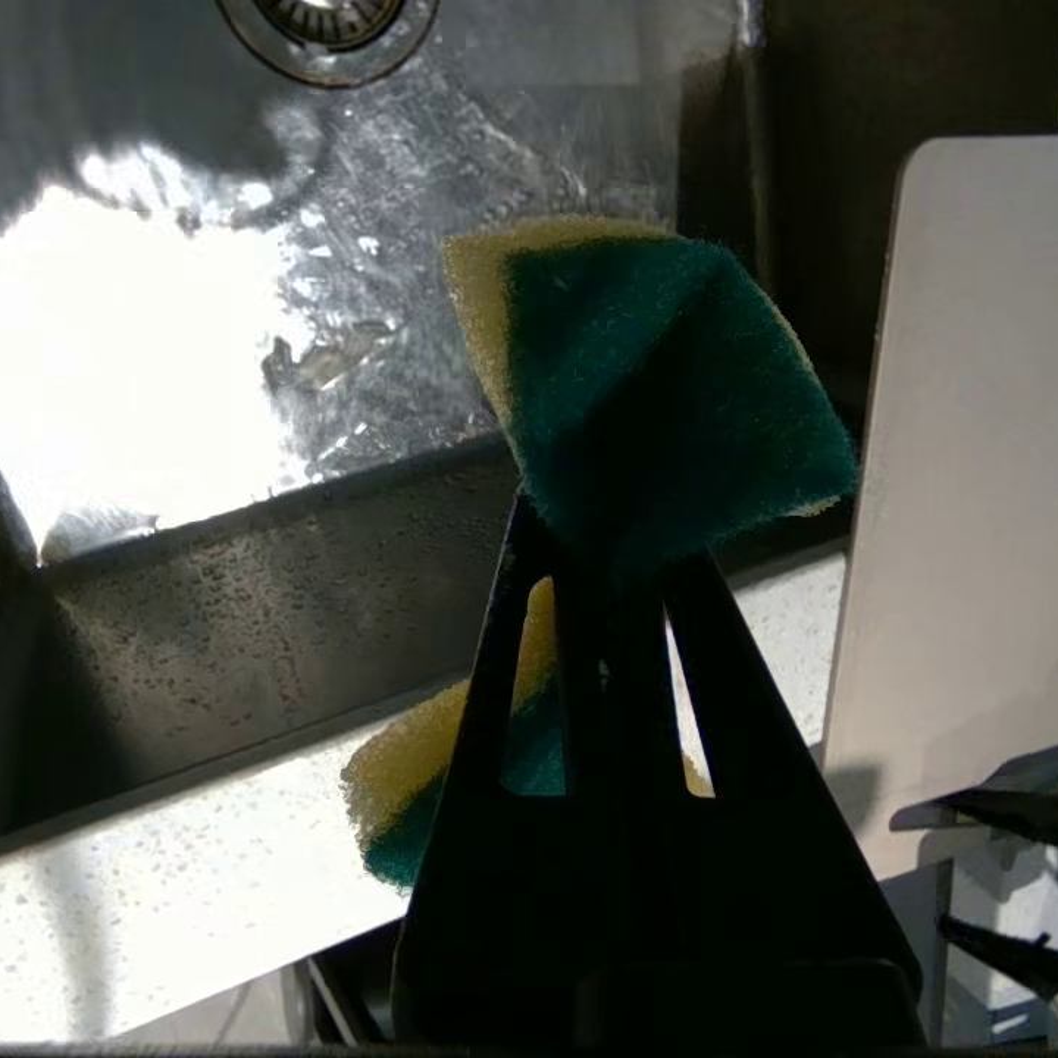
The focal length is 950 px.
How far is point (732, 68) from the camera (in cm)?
55.5
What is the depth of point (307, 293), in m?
0.51
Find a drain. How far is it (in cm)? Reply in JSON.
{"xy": [340, 56], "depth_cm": 47.9}
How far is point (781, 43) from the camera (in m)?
0.54
